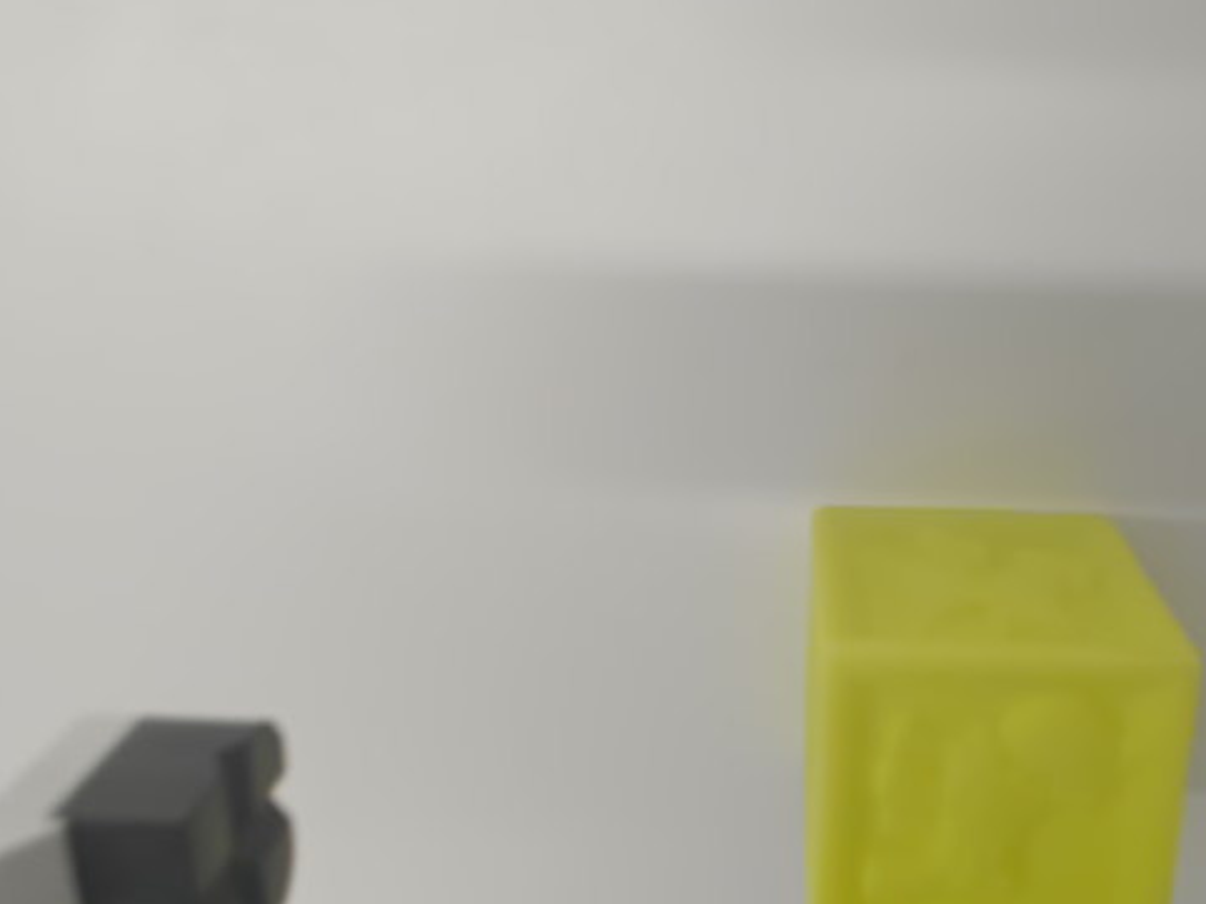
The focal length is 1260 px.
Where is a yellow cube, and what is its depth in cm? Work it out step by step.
Position in the image: (1005, 678)
Edges: (810, 737), (1190, 744)
Span in the image = √((1190 − 810)² + (744 − 737)²) = 380 px
Real span ≈ 5.3 cm
Distance = focal length × real span ÷ span in the image = 1260 × 5.3 ÷ 380 = 17.6 cm
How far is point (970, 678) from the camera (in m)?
0.175
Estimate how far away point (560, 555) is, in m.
0.226
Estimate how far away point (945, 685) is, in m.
0.175
